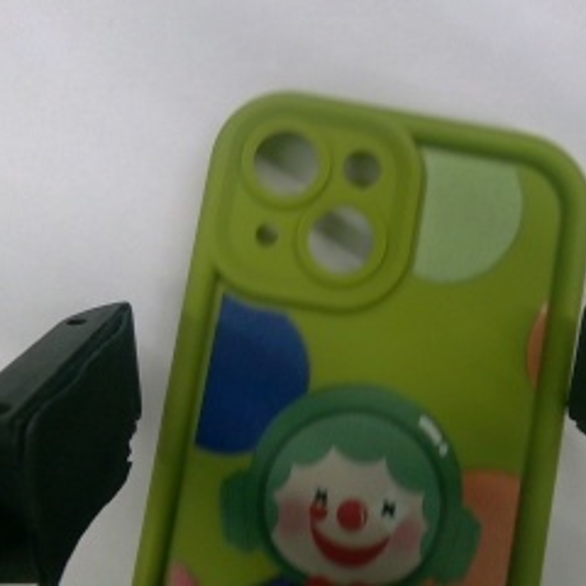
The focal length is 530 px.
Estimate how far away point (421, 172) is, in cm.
10.2
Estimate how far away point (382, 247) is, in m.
0.100
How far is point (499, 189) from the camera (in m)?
0.103
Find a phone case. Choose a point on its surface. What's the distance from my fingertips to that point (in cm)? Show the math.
Where the fingertips would meet: pixel (348, 333), depth ≈ 11.2 cm
Phone case: pixel (360, 448), depth ≈ 10.0 cm
Ahead = object depth − fingertip depth = 10.0 − 11.2 = -1.2 cm
Right of the fingertips ≈ 0.1 cm
Down from the fingertips ≈ 2.1 cm
Straight-line distance = √(ahead² + right² + down²) = √((-1.2)² + 0.1² + 2.1²) = 2.4 cm
